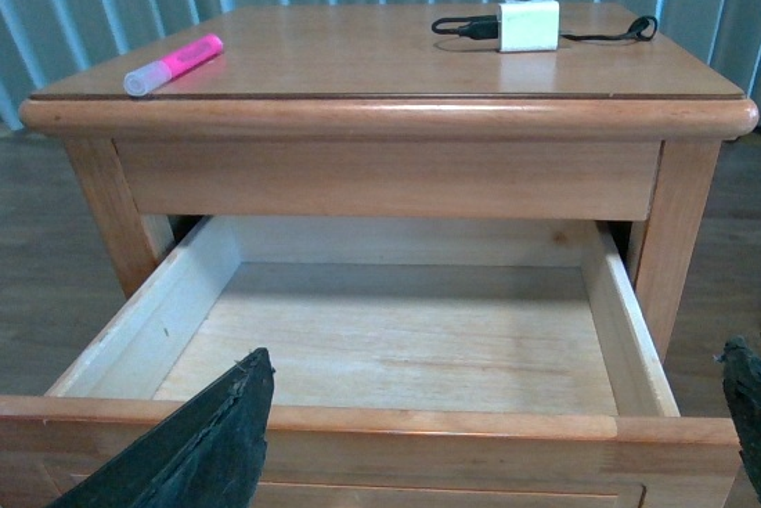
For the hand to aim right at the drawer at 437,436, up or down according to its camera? down
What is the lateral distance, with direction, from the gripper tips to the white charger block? right: 6.0 centimeters
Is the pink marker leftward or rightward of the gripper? left
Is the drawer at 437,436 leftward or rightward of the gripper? left
